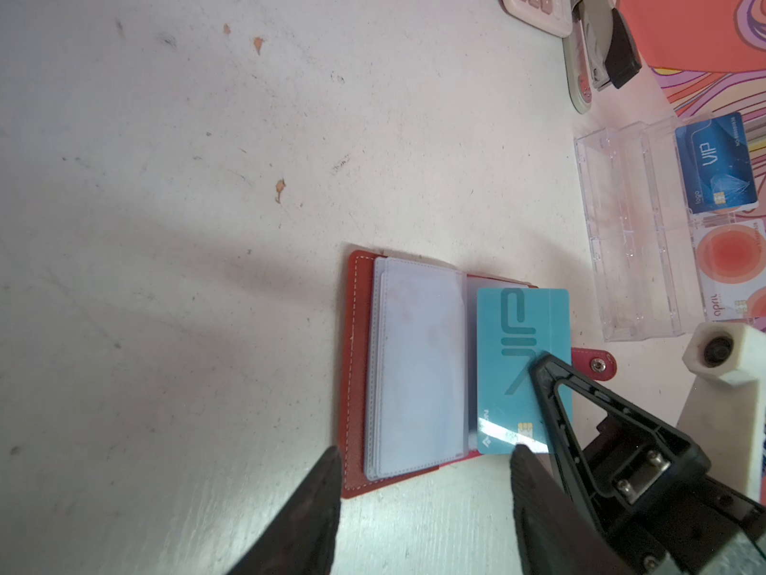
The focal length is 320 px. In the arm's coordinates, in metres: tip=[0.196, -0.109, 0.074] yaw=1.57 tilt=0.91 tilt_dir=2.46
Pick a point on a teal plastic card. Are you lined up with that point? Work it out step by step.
Teal plastic card: at (512, 349)
Where the gripper would land, going straight down: (330, 427)
Offset right in the picture ≈ 0.093 m
Offset up in the picture ≈ 0.032 m
Picture right, in the arm's axes = (cos(yaw), sin(yaw)) = (cos(1.57), sin(1.57)) = (0.001, 1.000)
Picture up, in the arm's axes = (-sin(yaw), cos(yaw)) = (-1.000, 0.001)
Move = offset right × picture right + offset up × picture up = 0.093 × (0.001, 1.000) + 0.032 × (-1.000, 0.001) = (-0.032, 0.093) m
Goal = tip + move = (0.196, -0.109) + (-0.032, 0.093) = (0.164, -0.016) m
Distance to move = √((-0.032)² + 0.093²) = 0.098 m
Lined up (within 0.02 m)? 0.098 ≥ 0.02, so no
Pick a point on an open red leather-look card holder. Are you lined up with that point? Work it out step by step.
Open red leather-look card holder: at (358, 373)
Where the gripper would land, going straight down: (330, 427)
Offset right in the picture ≈ 0.010 m
Offset up in the picture ≈ 0.022 m
Picture right, in the arm's axes = (cos(yaw), sin(yaw)) = (cos(1.57), sin(1.57)) = (0.001, 1.000)
Picture up, in the arm's axes = (-sin(yaw), cos(yaw)) = (-1.000, 0.001)
Move = offset right × picture right + offset up × picture up = 0.010 × (0.001, 1.000) + 0.022 × (-1.000, 0.001) = (-0.022, 0.010) m
Goal = tip + move = (0.196, -0.109) + (-0.022, 0.010) = (0.174, -0.099) m
Distance to move = √((-0.022)² + 0.010²) = 0.024 m
Lined up (within 0.02 m)? 0.024 ≥ 0.02, so no
